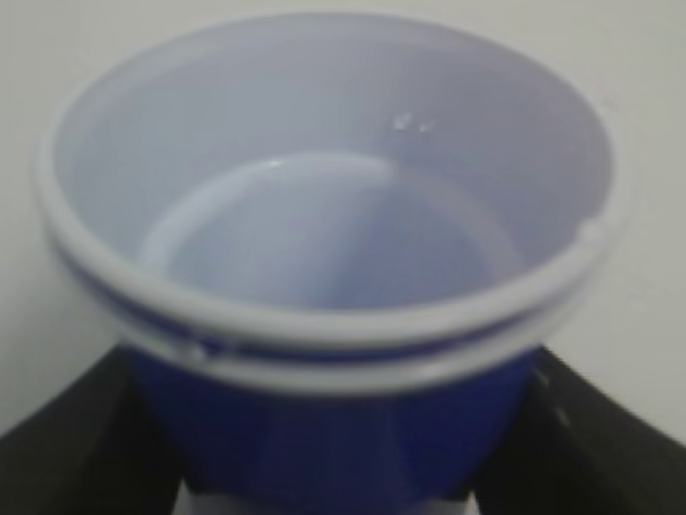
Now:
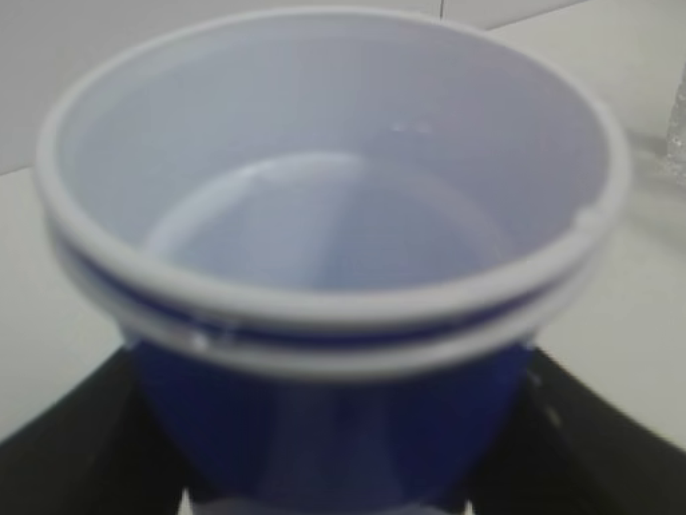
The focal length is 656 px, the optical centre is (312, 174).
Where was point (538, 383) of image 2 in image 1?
on the gripper
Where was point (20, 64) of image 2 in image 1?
out of view
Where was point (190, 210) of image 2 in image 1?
moved
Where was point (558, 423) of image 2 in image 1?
on the gripper
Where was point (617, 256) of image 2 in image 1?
out of view
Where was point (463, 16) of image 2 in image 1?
out of view
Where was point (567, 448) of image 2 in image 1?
on the gripper
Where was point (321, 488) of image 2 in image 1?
moved
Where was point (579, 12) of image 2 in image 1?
out of view
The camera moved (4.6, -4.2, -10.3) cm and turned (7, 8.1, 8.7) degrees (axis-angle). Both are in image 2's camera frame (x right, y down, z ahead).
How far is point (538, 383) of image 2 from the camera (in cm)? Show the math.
In image 1: it moves with the camera, so can't triangulate
Depth: about 8.7 cm
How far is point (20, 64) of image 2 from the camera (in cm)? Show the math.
In image 1: out of view, so can't triangulate
Depth: about 39.8 cm
